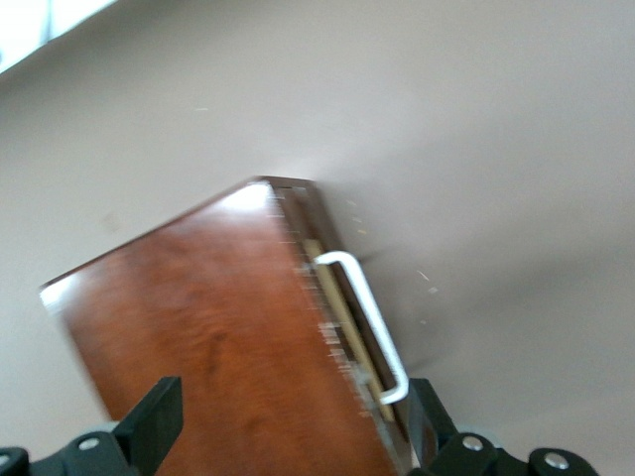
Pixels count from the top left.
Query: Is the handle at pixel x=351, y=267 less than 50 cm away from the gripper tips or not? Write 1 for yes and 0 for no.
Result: 1
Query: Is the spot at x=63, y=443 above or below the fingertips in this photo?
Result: below
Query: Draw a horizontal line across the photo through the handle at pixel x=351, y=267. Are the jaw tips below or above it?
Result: below
